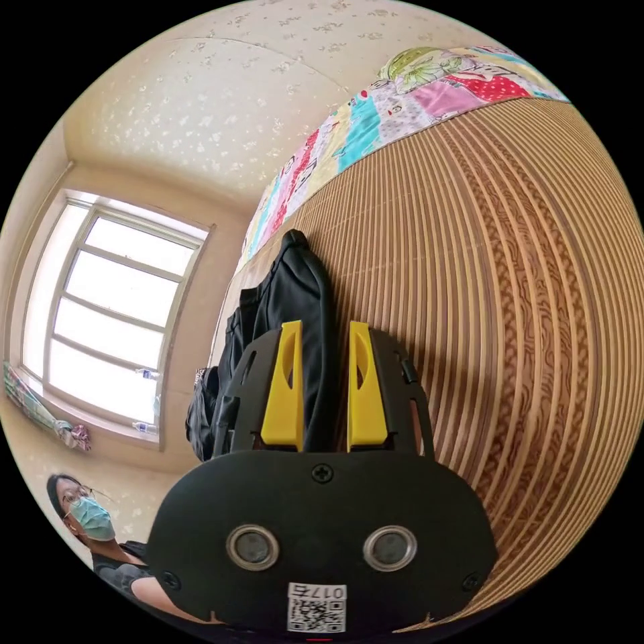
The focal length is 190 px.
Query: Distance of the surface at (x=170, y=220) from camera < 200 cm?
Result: Yes
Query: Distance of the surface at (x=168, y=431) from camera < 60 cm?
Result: No
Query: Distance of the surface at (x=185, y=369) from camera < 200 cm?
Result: Yes
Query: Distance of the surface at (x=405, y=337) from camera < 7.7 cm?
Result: No
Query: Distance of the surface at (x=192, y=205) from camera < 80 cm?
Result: No
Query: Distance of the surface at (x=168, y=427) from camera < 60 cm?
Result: No
